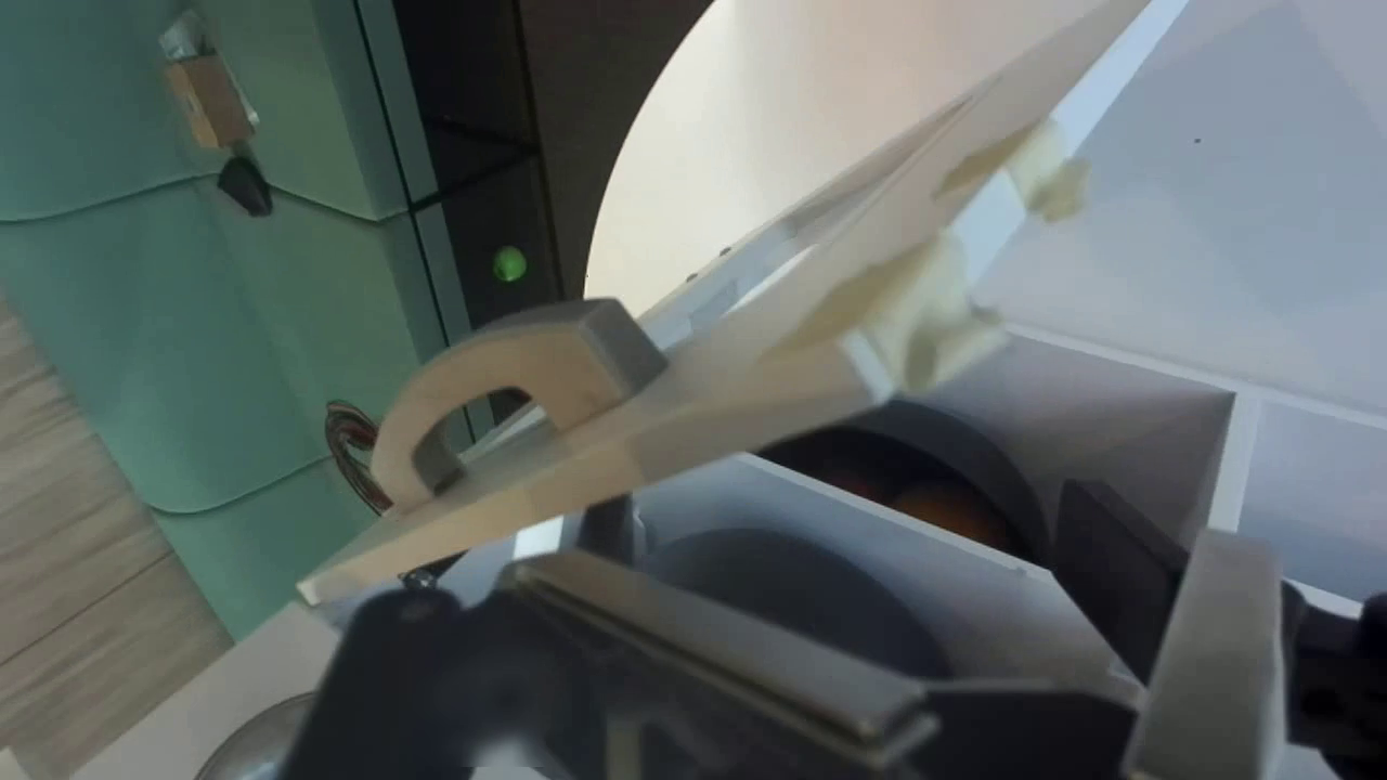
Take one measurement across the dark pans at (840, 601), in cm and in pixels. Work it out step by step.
Real size ≈ 10.2 cm
Edges: (680, 538), (934, 638)
Apparent size = √((934 − 680)² + (638 − 538)²) = 273 px
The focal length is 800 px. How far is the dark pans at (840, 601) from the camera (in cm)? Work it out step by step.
Distance from the camera = focal length × real size ÷ apparent size = 800 × 10.2 ÷ 273 = 29.9 cm
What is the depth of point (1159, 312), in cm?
40.6
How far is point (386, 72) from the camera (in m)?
1.34
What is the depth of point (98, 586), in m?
1.99
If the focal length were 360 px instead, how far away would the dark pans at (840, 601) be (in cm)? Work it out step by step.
Distance from the camera = focal length × real size ÷ apparent size = 360 × 10.2 ÷ 273 = 13.5 cm
